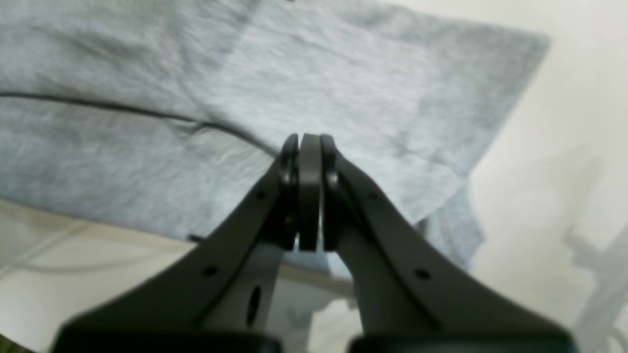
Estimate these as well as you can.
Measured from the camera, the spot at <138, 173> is ten centimetres away.
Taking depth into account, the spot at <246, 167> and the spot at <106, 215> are six centimetres apart.
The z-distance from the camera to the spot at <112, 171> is ten centimetres.
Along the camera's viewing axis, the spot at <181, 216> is eleven centimetres out.
